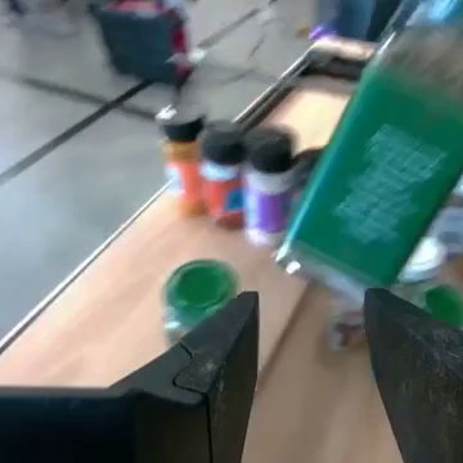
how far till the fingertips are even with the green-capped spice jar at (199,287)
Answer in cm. Approximately 12.5 cm.
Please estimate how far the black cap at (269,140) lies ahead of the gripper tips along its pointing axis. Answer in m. Estimated 0.253 m.
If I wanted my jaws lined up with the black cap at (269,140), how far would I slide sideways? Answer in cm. That's 1.2 cm to the left.
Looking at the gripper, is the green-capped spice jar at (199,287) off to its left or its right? That's left.
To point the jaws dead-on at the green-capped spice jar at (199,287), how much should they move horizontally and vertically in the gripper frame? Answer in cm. It's 5.2 cm to the left and 5.8 cm down.
